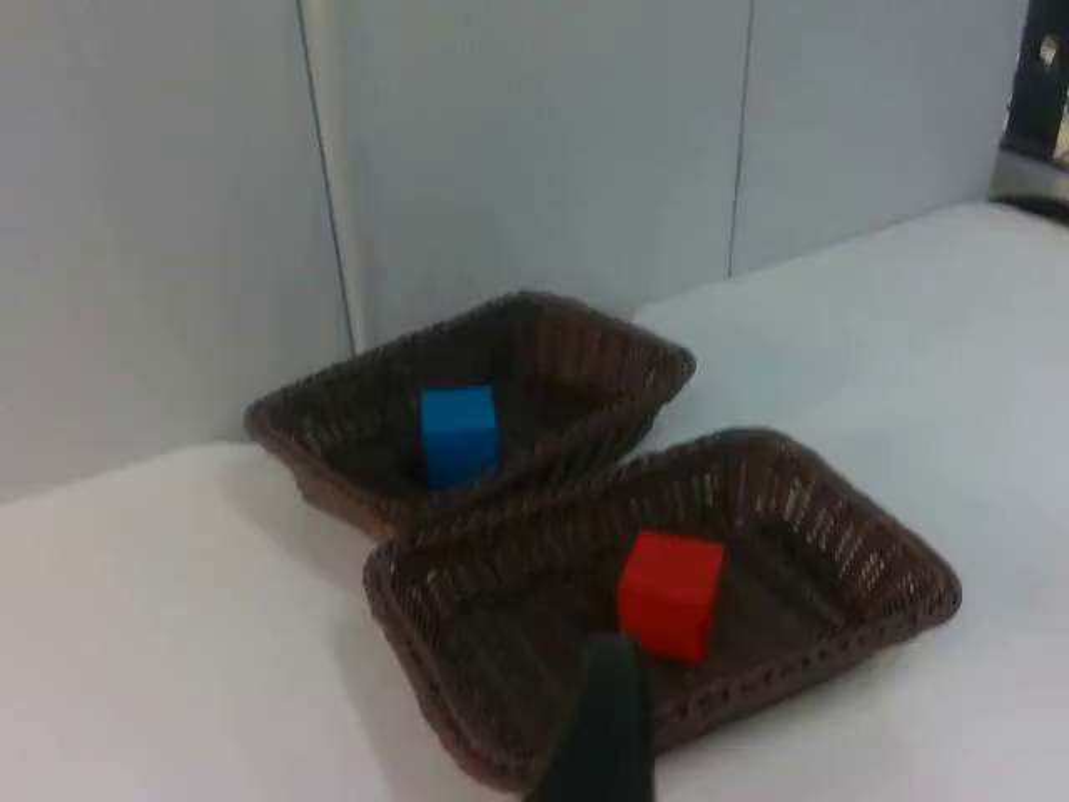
The true width of the red cube at x=670, y=583 is five centimetres.
From the camera's viewpoint, the farther of the blue cube at x=458, y=418 and the red cube at x=670, y=583 is the blue cube.
distance from the red cube at x=670, y=583 to the blue cube at x=458, y=418 is roughly twenty centimetres
